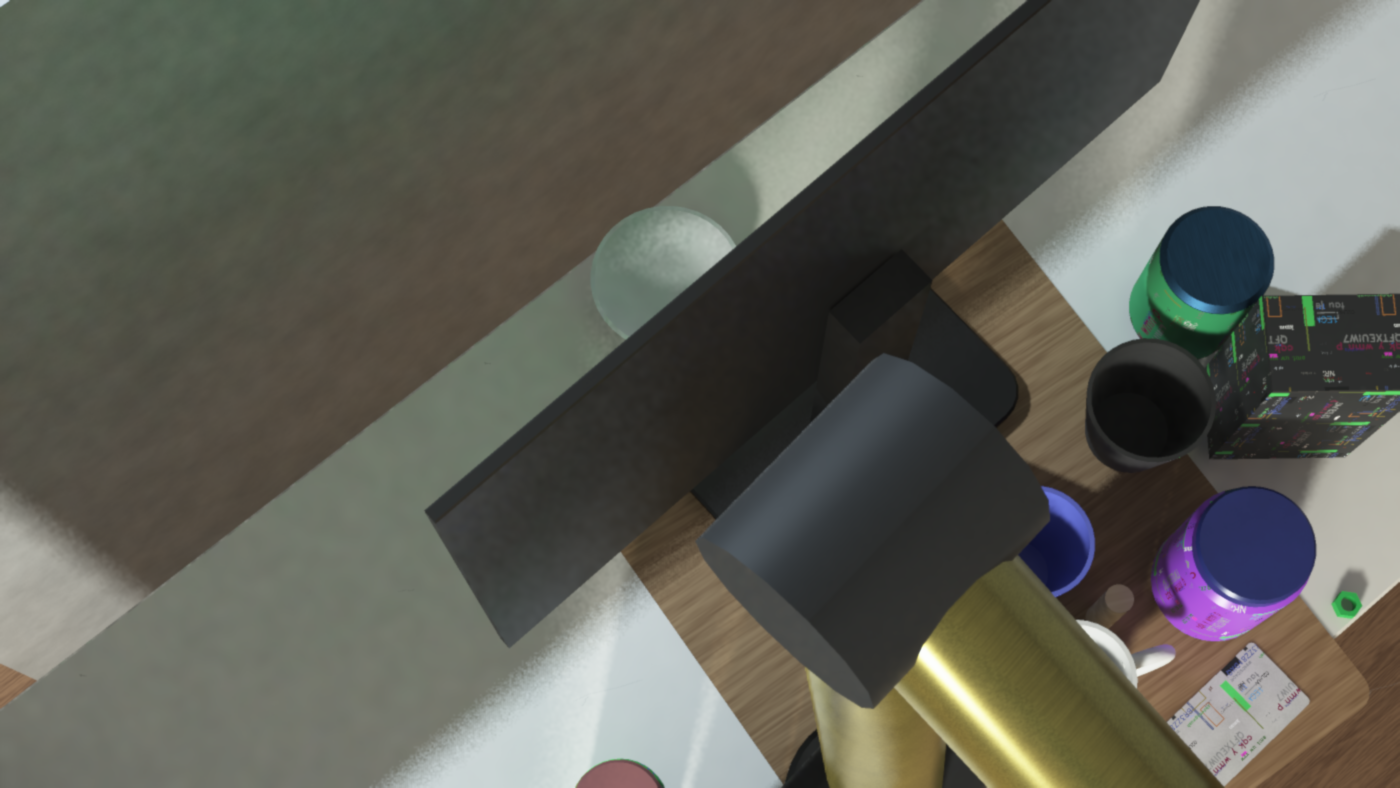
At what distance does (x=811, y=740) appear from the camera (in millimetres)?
1307

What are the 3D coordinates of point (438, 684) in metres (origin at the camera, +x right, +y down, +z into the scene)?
(-0.173, 0.192, 1.354)

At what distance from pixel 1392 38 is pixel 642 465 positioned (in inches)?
28.25

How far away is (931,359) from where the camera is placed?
1.404 m

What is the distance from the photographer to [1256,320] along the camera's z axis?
1.269 metres

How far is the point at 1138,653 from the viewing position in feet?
4.176

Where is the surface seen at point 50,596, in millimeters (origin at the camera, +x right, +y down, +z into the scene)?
(-564, 176, 1782)

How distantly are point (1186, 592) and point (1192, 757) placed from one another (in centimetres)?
53.5

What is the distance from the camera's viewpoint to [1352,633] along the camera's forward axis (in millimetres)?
2001

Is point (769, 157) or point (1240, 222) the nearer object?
point (1240, 222)

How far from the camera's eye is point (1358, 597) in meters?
1.358

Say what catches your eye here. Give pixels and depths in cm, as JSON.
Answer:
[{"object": "box", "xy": [1306, 377], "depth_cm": 124.0}, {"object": "nut", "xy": [1352, 599], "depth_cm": 136.1}]

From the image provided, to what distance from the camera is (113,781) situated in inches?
52.67

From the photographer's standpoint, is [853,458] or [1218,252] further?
[1218,252]

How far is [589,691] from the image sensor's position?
135.2 cm

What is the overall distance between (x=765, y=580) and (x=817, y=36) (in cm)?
136.0

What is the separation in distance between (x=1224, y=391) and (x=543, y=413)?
1.989 ft

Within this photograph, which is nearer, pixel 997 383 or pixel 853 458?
pixel 853 458
